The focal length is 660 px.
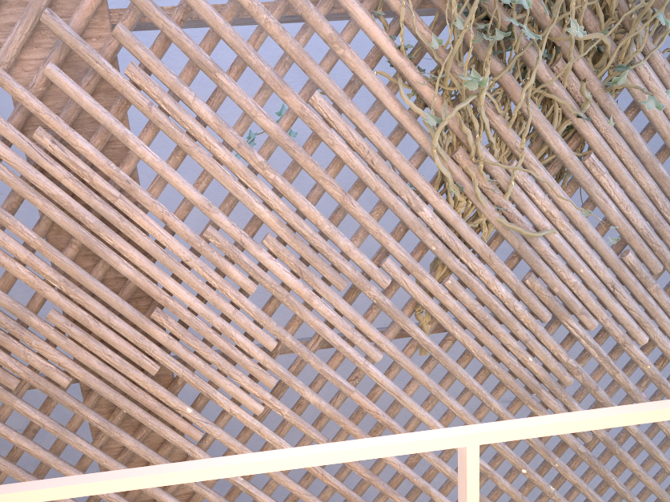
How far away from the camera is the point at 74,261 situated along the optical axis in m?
1.74

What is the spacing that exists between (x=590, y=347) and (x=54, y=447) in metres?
1.56

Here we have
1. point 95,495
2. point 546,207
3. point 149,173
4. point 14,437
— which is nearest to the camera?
point 14,437

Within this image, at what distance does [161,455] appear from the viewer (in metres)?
1.72

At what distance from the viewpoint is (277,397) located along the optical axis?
184cm

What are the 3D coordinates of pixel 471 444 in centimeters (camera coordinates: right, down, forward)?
(8, 11, 38)

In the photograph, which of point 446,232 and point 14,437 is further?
point 446,232

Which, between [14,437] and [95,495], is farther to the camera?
[95,495]

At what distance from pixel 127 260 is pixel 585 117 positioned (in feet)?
4.07

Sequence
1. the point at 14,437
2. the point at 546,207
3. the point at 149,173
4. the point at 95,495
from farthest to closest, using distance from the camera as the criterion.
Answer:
1. the point at 149,173
2. the point at 546,207
3. the point at 95,495
4. the point at 14,437

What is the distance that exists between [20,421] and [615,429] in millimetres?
3098

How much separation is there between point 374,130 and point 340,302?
0.41 meters

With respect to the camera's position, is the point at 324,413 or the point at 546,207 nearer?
the point at 324,413

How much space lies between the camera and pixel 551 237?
1977 millimetres

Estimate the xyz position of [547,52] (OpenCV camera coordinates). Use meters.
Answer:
(0.53, -0.45, 1.97)

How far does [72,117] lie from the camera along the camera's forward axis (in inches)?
67.6

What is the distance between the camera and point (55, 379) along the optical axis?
1.64 meters

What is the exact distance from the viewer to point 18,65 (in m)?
1.71

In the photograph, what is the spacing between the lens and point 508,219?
1.96 metres

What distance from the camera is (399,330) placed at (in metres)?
1.94

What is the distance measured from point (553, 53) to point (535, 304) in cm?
60

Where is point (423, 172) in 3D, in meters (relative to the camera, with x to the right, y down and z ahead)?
(0.40, -0.32, 3.36)

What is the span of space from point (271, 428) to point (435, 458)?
152cm
